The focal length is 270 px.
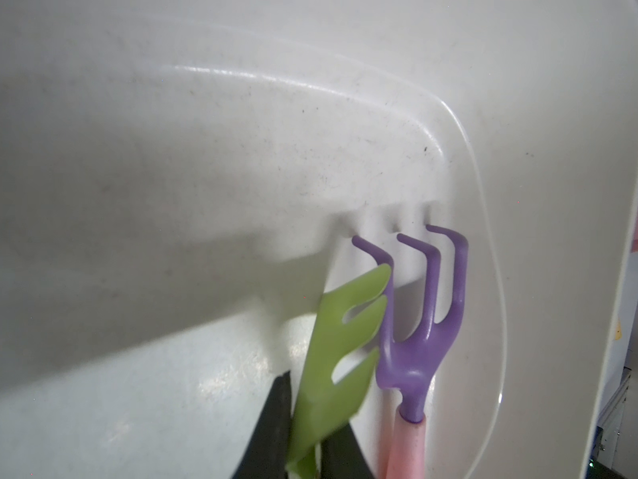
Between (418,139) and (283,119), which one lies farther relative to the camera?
(418,139)

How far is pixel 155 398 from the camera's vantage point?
0.100 meters

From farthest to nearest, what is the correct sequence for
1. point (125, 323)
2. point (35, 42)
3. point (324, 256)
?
point (324, 256) → point (125, 323) → point (35, 42)

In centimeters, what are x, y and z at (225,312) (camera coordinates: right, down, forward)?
(-3.9, 2.8, 10.9)

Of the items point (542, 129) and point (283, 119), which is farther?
point (542, 129)

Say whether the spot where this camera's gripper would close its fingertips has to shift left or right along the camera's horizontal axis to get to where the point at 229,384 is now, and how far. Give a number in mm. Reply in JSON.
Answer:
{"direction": "left", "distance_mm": 34}

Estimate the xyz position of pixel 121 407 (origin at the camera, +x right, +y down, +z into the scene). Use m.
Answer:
(-0.072, 0.057, 0.095)

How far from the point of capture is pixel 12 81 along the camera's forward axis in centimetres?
6.2

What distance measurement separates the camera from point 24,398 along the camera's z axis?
79 mm

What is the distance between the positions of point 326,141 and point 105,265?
0.305ft

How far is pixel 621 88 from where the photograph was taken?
104 millimetres

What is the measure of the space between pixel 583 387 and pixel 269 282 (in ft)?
0.591

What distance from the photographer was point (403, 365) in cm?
14.1

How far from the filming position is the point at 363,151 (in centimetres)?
12.8

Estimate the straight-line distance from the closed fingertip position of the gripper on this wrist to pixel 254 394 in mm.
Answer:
41

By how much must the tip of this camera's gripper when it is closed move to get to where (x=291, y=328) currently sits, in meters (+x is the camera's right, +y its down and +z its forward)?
(-0.008, -0.009, 0.032)

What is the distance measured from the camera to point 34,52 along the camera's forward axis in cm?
6.3

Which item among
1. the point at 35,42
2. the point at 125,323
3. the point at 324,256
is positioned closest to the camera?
the point at 35,42

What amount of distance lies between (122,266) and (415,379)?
14.4cm

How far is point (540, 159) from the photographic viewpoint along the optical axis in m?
0.140

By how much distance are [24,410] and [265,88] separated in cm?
12.6

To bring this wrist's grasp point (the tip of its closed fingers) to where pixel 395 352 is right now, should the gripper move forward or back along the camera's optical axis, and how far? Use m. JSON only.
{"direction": "forward", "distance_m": 0.042}

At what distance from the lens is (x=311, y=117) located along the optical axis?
0.109m

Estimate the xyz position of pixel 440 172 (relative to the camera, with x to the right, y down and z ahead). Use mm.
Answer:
(72, -37, 163)

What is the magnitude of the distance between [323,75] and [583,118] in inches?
4.44

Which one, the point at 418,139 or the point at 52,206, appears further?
the point at 418,139
